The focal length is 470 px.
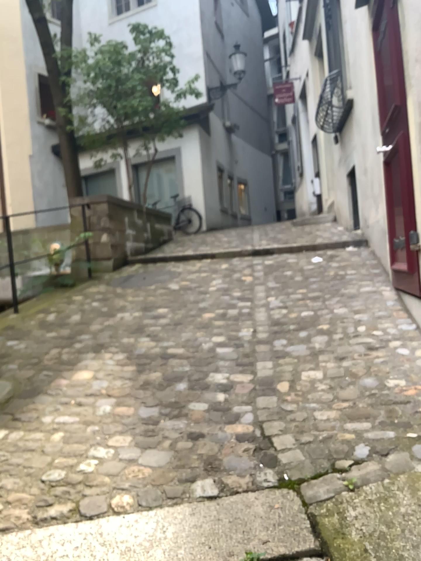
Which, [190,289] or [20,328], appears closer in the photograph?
[20,328]

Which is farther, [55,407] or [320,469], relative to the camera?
[55,407]

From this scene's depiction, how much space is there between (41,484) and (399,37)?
243cm

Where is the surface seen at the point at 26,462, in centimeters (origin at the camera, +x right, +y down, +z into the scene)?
(-68, 70, 177)

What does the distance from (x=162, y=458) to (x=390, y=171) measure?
2.11 metres

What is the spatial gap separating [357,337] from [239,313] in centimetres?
95

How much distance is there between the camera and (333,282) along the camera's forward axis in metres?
3.81

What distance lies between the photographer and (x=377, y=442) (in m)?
1.65

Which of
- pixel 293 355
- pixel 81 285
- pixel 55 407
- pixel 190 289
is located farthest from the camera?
pixel 81 285

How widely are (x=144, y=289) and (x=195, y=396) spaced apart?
2148mm

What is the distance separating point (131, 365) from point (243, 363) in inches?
24.2

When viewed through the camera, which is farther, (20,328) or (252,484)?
(20,328)

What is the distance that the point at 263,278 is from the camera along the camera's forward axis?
14.0 ft

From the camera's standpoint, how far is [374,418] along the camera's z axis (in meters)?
1.80

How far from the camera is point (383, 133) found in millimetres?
2750

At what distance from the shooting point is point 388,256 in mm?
3260

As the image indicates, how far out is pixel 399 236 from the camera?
293 centimetres

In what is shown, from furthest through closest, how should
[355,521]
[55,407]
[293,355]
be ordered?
[293,355] → [55,407] → [355,521]

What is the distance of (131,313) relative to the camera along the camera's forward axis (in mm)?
3531

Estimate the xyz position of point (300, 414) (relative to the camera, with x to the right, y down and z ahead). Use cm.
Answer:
(37, 57, 192)

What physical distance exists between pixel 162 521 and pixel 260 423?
0.64m

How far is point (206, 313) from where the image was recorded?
3.38m

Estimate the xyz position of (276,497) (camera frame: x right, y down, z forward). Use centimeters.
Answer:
(21, 69, 146)
